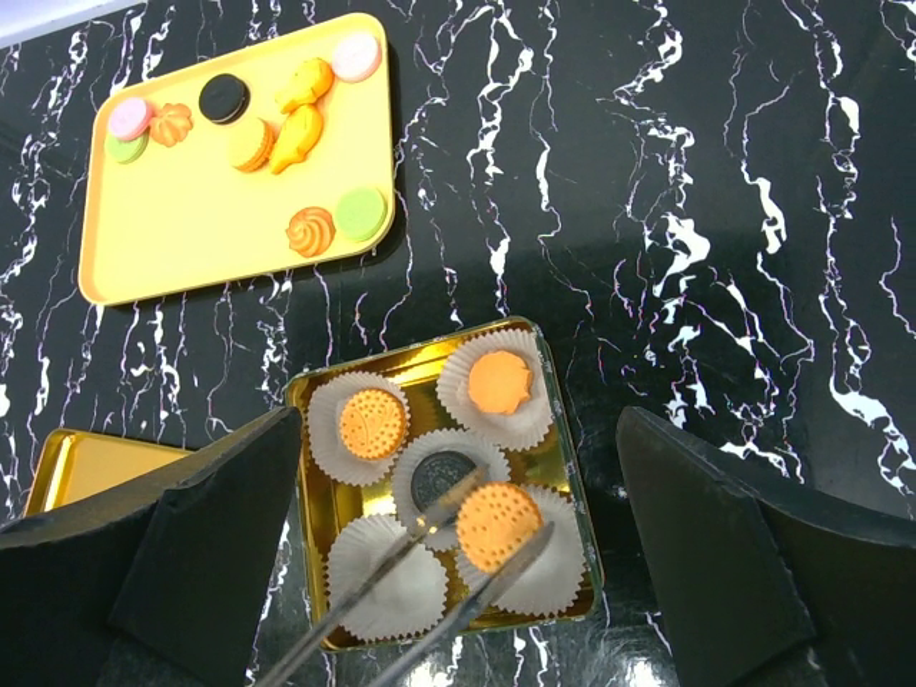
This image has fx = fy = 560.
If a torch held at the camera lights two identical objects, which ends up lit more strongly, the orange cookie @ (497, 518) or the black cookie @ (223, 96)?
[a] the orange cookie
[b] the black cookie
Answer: [a]
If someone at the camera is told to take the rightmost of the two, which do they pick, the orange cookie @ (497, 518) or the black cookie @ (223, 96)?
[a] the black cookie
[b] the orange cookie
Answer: [b]
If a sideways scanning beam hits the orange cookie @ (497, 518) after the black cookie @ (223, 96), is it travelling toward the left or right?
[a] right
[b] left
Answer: [a]
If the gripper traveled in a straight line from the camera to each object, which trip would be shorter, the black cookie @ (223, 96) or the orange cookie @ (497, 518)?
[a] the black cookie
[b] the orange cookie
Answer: [b]
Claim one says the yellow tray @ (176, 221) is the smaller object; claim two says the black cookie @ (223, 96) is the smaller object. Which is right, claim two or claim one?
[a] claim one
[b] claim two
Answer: [b]
